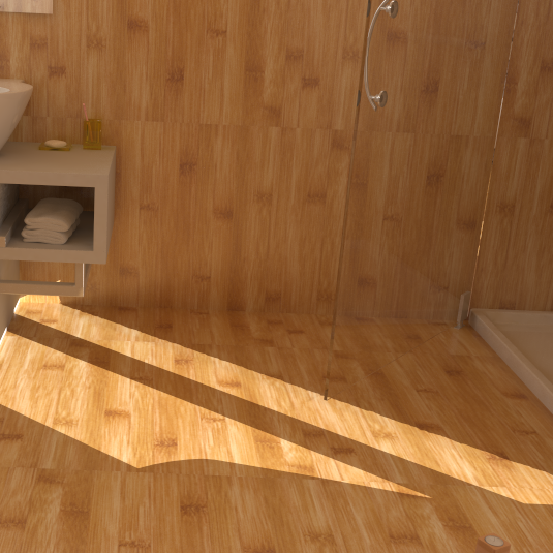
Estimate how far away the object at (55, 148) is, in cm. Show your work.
Edge pixels: (38, 146), (72, 147)
Physical size ≈ 11.0 cm
Size in the image = √((72 - 38)² + (147 - 146)²) = 34 px
Focal length ≈ 920 px
Distance = focal length · physical size / size in the image = 920 · 11.0 / 34 = 297.6 cm
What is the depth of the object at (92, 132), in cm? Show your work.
Edge pixels: (92, 118), (92, 149)
Physical size ≈ 10.2 cm
Size in the image = 149 - 118 = 31 px
Distance = focal length · physical size / size in the image = 920 · 10.2 / 31 = 302.7 cm
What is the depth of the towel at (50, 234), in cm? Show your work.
Edge pixels: (20, 234), (78, 225)
Physical size ≈ 18.2 cm
Size in the image = √((78 - 20)² + (234 - 225)²) = 59 px
Distance = focal length · physical size / size in the image = 920 · 18.2 / 59 = 283.8 cm
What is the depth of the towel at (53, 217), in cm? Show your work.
Edge pixels: (29, 211), (78, 217)
Physical size ≈ 15.1 cm
Size in the image = √((78 - 29)² + (217 - 211)²) = 49 px
Distance = focal length · physical size / size in the image = 920 · 15.1 / 49 = 283.5 cm
